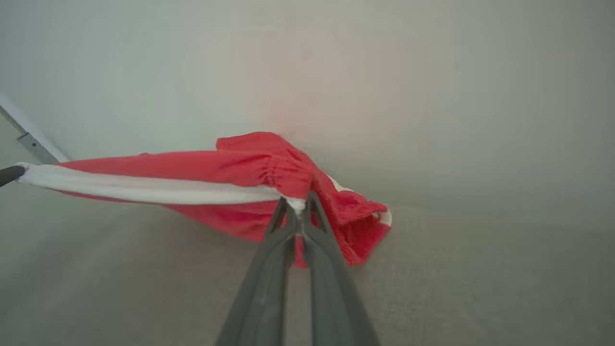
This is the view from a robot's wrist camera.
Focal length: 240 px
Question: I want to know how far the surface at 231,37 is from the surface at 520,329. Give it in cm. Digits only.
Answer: 43.0

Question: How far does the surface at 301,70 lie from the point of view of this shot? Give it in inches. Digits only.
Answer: 12.0

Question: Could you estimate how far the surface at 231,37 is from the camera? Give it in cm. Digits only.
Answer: 31.2

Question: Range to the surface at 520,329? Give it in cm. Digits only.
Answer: 17.6

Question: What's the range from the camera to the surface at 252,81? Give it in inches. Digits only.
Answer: 13.6

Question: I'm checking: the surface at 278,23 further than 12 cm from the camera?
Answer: Yes.

